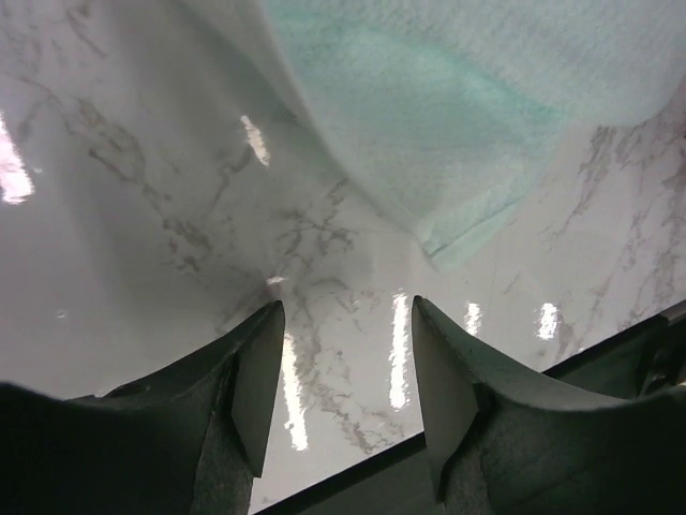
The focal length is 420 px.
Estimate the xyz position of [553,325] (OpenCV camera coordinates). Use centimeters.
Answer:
(12.3, 4.0, 25.1)

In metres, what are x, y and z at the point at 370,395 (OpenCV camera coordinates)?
(0.010, 0.063, 0.196)

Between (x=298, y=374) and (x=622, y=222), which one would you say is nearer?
(x=298, y=374)

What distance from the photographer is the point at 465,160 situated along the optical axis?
16.4 cm

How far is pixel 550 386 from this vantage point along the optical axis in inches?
3.18

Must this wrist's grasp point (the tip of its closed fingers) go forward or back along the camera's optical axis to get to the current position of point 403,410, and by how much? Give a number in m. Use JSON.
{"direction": "forward", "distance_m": 0.064}

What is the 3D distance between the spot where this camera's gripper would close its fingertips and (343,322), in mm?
22

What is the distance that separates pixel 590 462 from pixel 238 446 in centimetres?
7.2

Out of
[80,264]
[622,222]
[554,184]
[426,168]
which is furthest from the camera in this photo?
[622,222]

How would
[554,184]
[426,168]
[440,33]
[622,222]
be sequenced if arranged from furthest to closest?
[622,222], [554,184], [426,168], [440,33]

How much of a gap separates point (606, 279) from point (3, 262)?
0.291m

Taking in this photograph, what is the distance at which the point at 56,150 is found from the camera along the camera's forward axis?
4.03 inches

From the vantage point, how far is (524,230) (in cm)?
20.1

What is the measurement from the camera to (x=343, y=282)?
0.162 m

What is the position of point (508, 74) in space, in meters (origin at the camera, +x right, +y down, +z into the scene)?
(0.059, -0.068, 0.154)

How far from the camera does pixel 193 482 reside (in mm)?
69

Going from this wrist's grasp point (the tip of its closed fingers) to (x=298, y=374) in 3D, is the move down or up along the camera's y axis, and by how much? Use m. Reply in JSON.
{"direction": "down", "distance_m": 0.028}

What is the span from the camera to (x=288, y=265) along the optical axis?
147 mm

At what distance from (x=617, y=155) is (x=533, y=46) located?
0.095m

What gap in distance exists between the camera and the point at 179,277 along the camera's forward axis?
13.0 cm

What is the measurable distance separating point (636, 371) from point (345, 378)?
28.2 centimetres

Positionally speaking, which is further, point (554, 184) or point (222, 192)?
point (554, 184)

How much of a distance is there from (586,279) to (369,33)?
198 millimetres

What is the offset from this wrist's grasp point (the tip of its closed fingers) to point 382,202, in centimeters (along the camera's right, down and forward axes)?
(1.4, -4.0, 0.6)

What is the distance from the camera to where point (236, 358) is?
0.094 metres

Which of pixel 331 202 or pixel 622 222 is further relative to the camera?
pixel 622 222
